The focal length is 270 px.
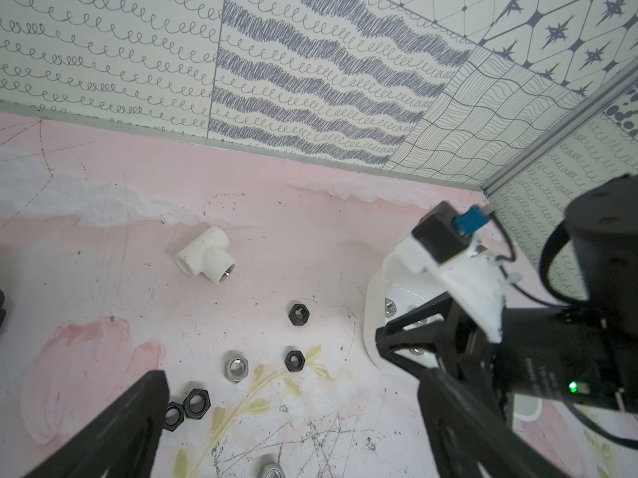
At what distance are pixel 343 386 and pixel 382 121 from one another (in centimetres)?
45.6

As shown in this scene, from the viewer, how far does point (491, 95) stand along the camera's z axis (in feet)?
1.87

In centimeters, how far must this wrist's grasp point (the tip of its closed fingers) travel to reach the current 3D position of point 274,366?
23.5

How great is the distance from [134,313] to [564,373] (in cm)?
36.3

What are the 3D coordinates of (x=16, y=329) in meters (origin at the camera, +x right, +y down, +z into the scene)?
(-0.281, 0.079, 0.225)

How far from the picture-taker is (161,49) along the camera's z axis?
0.35m

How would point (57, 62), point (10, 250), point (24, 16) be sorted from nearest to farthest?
point (10, 250)
point (24, 16)
point (57, 62)

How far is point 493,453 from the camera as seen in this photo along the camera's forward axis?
69 mm

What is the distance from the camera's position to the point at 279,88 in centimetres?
43.7

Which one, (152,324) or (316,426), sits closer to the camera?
(152,324)

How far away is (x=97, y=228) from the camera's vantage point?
30.1cm

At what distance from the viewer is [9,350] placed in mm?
216

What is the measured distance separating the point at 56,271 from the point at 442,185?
0.79 meters

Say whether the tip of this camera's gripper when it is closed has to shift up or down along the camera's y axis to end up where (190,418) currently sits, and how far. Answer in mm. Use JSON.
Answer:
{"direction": "down", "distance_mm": 111}

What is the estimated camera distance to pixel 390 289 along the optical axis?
0.44 meters

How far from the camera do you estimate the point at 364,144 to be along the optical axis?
583 mm

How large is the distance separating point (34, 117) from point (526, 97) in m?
0.88

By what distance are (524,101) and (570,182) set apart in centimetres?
22.7

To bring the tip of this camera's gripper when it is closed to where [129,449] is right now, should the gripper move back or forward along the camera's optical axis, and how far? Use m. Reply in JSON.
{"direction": "back", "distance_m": 0.021}

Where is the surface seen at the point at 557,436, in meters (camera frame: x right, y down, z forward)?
(0.346, 0.271, 0.433)

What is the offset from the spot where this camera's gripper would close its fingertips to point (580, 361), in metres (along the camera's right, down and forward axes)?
(0.168, 0.022, 0.085)

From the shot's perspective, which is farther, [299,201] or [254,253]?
[299,201]

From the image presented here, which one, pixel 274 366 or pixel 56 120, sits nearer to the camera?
pixel 274 366

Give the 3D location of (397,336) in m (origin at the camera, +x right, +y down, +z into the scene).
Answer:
(0.074, 0.088, 0.270)

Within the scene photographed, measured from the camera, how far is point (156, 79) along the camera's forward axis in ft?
1.24

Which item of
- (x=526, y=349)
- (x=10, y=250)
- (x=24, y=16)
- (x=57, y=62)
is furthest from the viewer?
(x=57, y=62)

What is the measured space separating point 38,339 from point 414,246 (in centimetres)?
34.6
